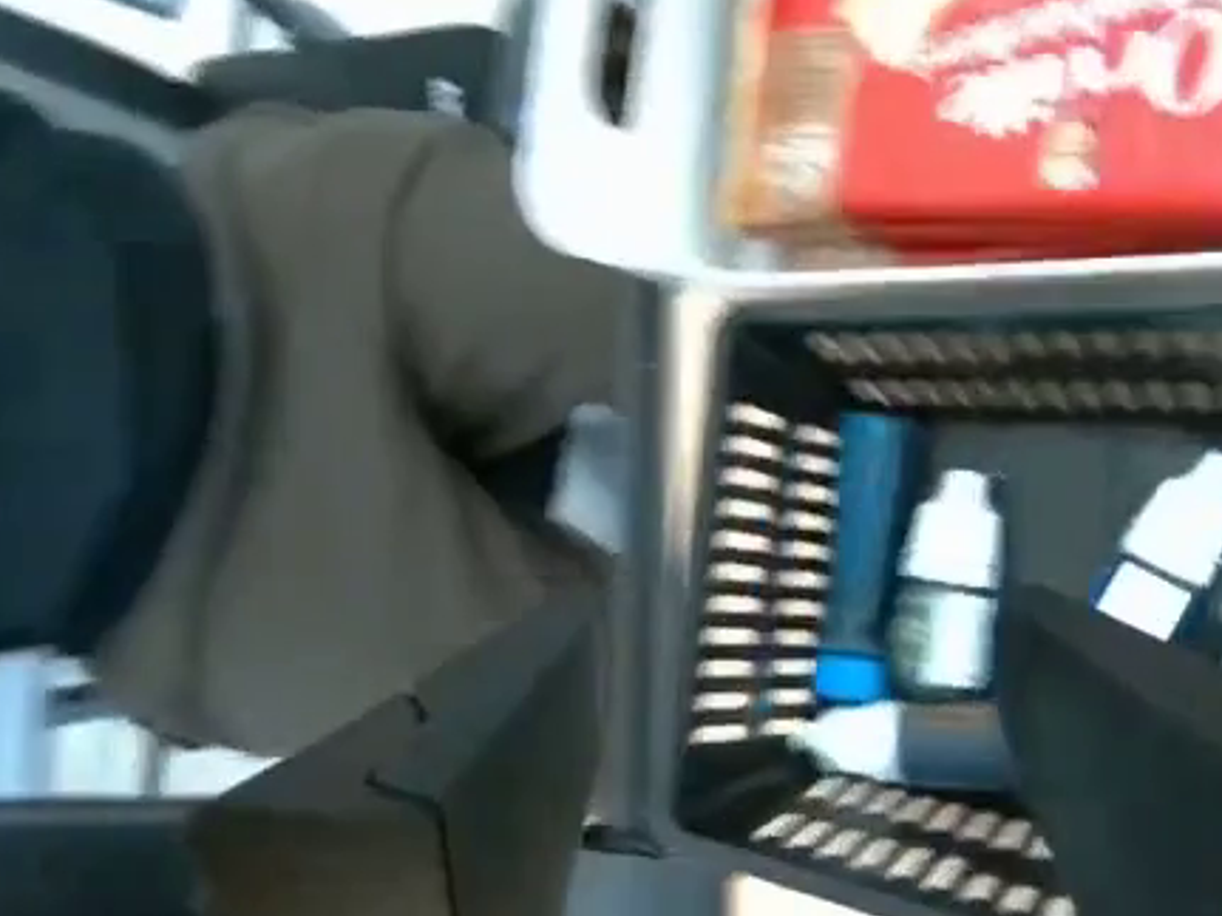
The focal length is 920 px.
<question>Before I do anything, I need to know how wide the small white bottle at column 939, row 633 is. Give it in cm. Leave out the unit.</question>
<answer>2.2</answer>
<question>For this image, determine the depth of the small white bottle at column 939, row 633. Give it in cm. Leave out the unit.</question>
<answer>20.0</answer>
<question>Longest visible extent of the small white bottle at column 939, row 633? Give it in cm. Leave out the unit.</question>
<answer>5.0</answer>
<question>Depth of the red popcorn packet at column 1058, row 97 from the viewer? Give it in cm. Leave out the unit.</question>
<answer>17.7</answer>
